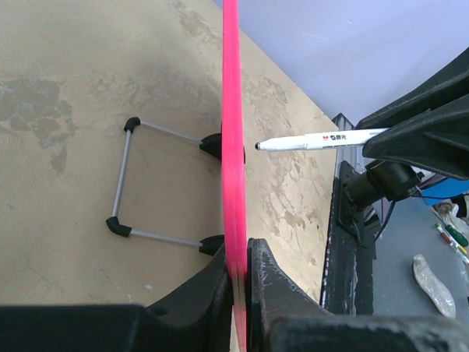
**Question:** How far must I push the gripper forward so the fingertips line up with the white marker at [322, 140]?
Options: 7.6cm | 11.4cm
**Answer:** 7.6cm

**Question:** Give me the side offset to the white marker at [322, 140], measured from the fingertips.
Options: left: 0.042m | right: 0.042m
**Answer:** right: 0.042m

